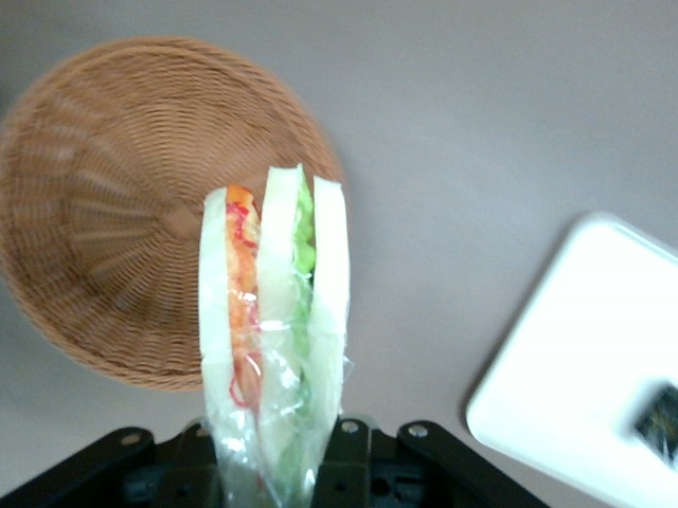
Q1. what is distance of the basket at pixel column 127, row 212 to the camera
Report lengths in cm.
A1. 38.3 cm or so.

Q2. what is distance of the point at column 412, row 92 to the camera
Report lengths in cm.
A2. 38.4 cm or so.

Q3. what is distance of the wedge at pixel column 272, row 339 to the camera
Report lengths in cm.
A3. 13.1 cm or so.

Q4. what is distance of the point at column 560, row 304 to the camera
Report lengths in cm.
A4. 41.9 cm or so.

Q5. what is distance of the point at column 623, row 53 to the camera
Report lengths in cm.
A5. 38.7 cm or so.

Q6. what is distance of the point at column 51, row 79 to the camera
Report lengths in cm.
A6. 32.3 cm or so.

